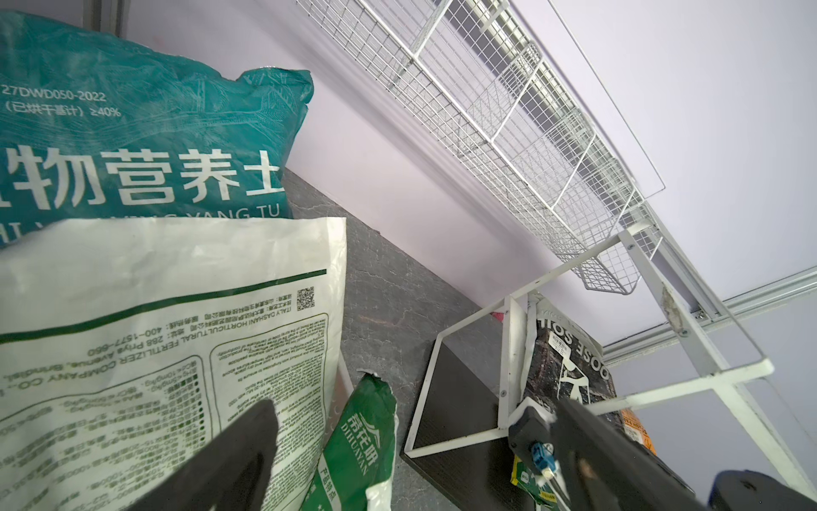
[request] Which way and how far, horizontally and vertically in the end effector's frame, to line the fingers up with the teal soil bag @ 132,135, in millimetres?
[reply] The sideways and vertical offset from the gripper's axis to the teal soil bag @ 132,135 is 154 millimetres to the left and 70 millimetres up.
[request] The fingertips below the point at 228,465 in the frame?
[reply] No.
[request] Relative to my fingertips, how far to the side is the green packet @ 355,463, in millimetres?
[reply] Roughly 42 millimetres to the left for the green packet @ 355,463.
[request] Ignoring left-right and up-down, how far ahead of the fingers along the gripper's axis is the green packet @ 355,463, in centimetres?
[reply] 6.1 centimetres or so.
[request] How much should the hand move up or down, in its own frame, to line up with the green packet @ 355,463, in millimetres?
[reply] The up/down offset of the green packet @ 355,463 from the tool axis, in the tool frame, is 140 millimetres down.
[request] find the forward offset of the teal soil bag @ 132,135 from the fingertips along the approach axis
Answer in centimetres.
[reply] The teal soil bag @ 132,135 is 10.6 centimetres ahead.
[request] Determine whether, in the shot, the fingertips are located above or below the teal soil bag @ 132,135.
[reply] The fingertips appear below the teal soil bag @ 132,135 in the shot.
